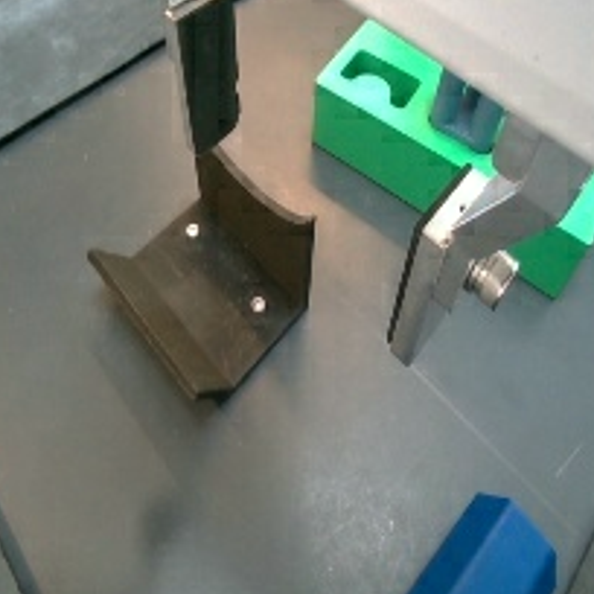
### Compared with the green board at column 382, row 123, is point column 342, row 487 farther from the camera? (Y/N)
N

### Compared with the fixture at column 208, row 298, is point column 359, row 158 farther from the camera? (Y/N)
Y

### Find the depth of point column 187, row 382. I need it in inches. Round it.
I'd estimate 11 inches.

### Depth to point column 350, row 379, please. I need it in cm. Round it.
32 centimetres or so.

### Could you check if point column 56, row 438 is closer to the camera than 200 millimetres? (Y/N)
N

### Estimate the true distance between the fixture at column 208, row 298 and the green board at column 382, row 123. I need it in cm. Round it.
I get 18 centimetres.

